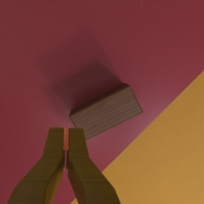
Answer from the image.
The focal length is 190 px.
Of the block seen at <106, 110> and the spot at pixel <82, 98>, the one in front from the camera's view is the block seen at <106, 110>.
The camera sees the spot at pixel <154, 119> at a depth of 270mm.
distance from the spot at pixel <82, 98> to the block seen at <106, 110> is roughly 52mm
